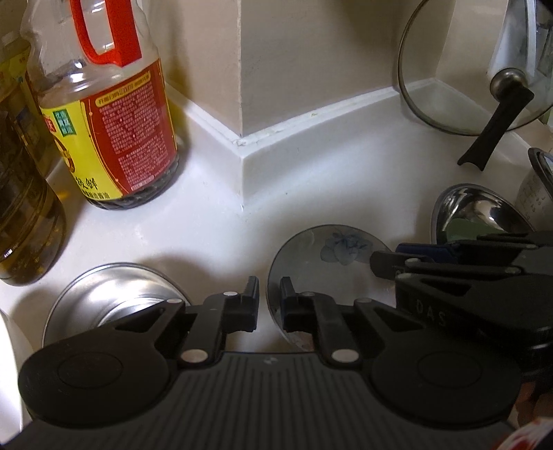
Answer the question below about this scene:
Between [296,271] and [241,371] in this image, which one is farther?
[296,271]

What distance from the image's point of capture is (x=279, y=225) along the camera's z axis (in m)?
0.213

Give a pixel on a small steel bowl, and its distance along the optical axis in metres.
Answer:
(104, 304), 0.146 metres

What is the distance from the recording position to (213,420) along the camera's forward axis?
0.125ft

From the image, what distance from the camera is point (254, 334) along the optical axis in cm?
15.8

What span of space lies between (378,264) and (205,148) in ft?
0.575

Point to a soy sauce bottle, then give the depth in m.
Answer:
[111, 117], 0.144 m

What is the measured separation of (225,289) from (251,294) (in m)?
0.065

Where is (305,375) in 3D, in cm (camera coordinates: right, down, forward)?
(0.8, 3.7, 5.3)

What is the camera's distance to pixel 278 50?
15.2 cm

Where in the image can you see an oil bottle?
[24, 194]

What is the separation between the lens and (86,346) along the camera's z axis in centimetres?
5.3

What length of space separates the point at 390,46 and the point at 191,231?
0.948 ft

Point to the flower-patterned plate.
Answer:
(328, 249)

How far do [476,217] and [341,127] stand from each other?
17.2cm

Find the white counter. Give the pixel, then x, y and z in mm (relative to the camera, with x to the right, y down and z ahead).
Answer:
(214, 221), at (-46, 3, 212)

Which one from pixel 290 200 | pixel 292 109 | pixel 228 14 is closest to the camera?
pixel 228 14

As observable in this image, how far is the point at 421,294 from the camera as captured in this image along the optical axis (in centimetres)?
8.9

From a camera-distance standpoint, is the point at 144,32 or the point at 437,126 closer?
the point at 144,32

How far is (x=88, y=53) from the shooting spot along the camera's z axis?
0.112m

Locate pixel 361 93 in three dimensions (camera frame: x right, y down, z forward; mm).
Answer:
(101, -140, 255)

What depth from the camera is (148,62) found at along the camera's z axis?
146 mm
